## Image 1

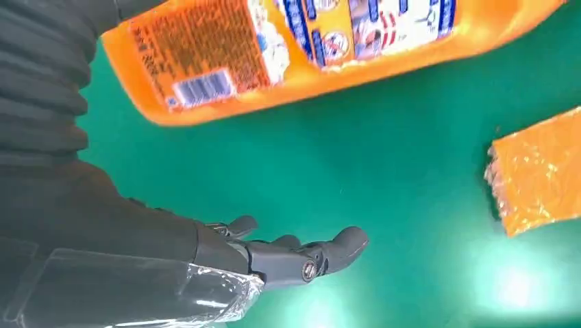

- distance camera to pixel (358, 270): 14.1 inches
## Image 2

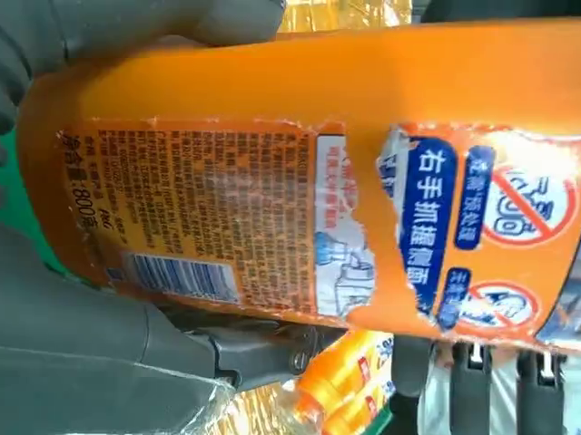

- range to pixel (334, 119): 3.4 inches
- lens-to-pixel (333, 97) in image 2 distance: 3.5 inches
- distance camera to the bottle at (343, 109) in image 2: 3.4 inches
